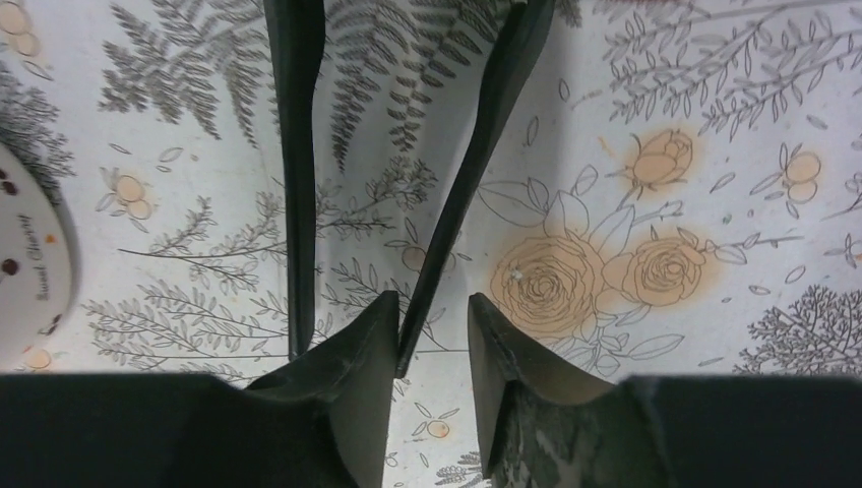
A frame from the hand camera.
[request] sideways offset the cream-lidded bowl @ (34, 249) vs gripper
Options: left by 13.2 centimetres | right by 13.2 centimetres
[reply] left by 13.2 centimetres
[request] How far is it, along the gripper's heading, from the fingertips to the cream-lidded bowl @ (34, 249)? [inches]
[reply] 0.4 inches
